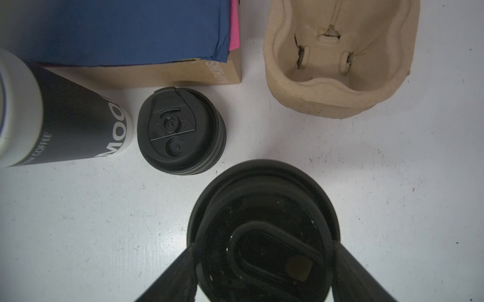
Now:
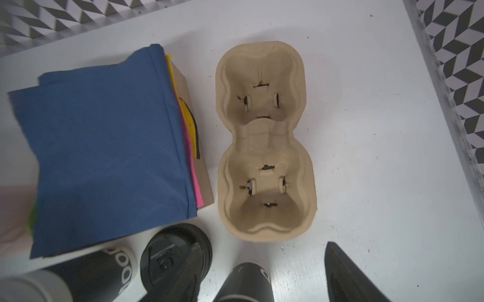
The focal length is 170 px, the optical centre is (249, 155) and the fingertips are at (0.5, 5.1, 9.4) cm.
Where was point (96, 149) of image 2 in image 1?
out of view
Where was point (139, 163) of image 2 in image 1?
out of view
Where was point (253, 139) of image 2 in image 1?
out of view
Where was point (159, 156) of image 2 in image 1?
out of view
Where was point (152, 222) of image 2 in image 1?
[167, 53]
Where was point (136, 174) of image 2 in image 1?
out of view
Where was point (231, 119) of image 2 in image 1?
out of view
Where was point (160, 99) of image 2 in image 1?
out of view
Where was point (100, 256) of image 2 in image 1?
[88, 92]
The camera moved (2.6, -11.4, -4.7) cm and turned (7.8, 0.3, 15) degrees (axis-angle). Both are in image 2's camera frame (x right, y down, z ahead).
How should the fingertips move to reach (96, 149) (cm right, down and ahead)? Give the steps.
Same point in image 1: out of view, so can't triangulate
Depth by eye ≈ 21.8 cm
Right of the camera ≈ -19.9 cm
Down from the camera ≈ -0.8 cm
From the fingertips = (right, down, depth) − fingertips = (-19.9, -0.8, 21.8) − (0.5, 5.1, 9.4) = (-20.4, -5.9, 12.4) cm
If I closed now, would that point be between the fingertips? no
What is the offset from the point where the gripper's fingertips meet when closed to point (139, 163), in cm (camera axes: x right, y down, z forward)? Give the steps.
Same point in image 1: out of view, so can't triangulate
Depth by eye ≈ 21.4 cm
Right of the camera ≈ -14.0 cm
Down from the camera ≈ 0.9 cm
From the fingertips = (right, down, depth) − fingertips = (-14.0, 0.9, 21.4) − (0.5, 5.1, 9.4) = (-14.5, -4.2, 12.0) cm
If I closed now, would that point be between the fingertips? no
